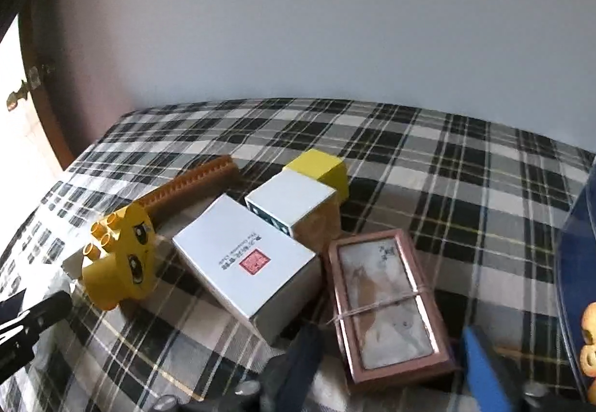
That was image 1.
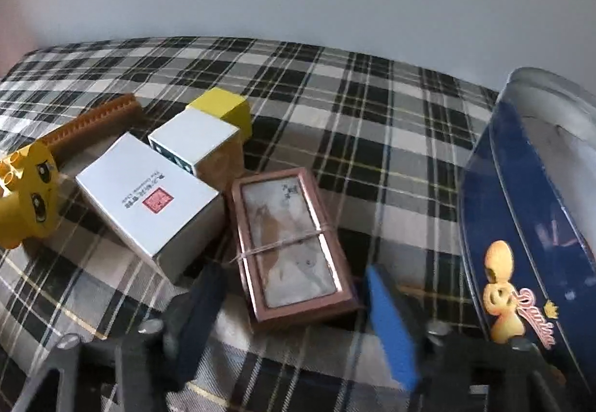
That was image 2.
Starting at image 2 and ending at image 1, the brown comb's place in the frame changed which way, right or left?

Right

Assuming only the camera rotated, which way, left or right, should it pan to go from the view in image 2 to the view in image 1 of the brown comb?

Left

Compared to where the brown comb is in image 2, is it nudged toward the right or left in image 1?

Right

